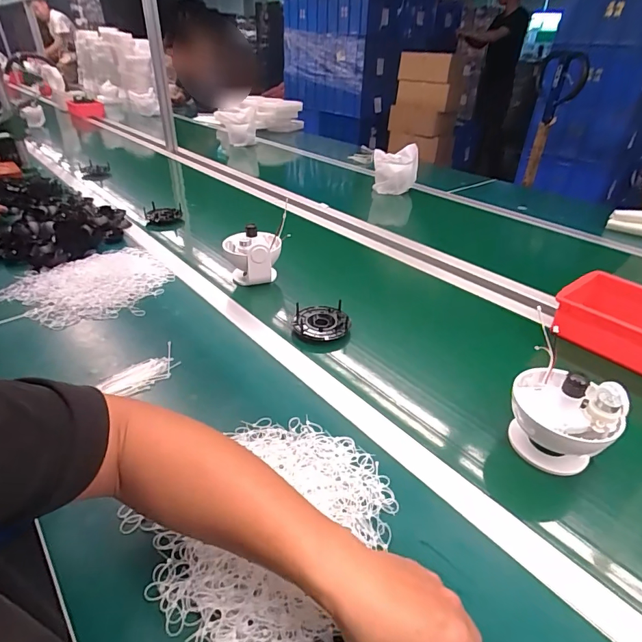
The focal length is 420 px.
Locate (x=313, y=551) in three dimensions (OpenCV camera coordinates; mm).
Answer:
(-5, 164, 295)

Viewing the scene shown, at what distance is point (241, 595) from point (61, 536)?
195mm

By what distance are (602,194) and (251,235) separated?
92.83 inches

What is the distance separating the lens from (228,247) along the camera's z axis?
2.737 feet

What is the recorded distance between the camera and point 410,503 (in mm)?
454

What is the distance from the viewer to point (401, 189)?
138.9 cm

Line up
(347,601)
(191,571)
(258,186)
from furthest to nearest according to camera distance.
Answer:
(258,186), (191,571), (347,601)

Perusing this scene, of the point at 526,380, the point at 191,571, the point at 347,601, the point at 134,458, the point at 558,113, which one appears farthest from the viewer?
the point at 558,113

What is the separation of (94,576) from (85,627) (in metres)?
0.040

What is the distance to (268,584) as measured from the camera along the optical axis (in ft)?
1.187

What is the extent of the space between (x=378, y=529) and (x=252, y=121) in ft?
7.140

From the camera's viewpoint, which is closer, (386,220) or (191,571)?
(191,571)

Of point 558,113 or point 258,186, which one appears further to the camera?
point 558,113

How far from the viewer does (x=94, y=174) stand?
1.425 m

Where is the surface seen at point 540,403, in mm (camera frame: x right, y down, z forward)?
(266, 100, 503)

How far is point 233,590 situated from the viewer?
0.359 metres

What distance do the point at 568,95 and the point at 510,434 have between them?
2.142 metres

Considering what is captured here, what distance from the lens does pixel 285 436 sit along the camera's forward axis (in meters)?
0.512

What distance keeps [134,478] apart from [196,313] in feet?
1.480

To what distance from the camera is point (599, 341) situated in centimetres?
66.5

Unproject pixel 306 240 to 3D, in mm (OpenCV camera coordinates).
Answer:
(-40, -219, 1131)

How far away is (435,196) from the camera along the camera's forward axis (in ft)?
4.663

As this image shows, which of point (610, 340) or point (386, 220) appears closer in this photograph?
point (610, 340)
